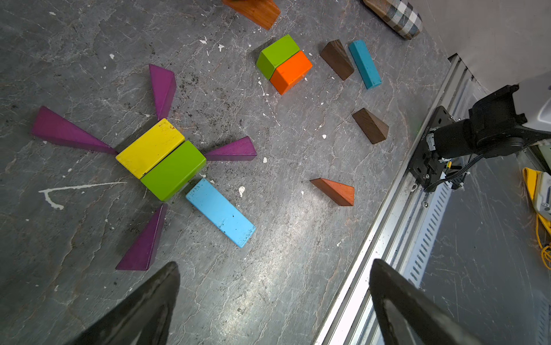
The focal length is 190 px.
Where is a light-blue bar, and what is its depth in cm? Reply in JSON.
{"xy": [220, 212], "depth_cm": 22.4}
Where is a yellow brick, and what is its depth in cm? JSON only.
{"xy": [151, 147], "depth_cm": 19.8}
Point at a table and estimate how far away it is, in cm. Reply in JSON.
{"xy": [89, 44], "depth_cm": 22.1}
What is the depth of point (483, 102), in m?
0.32
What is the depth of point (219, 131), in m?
0.26
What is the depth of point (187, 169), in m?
0.21
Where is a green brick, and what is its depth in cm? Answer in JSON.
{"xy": [173, 170], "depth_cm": 20.1}
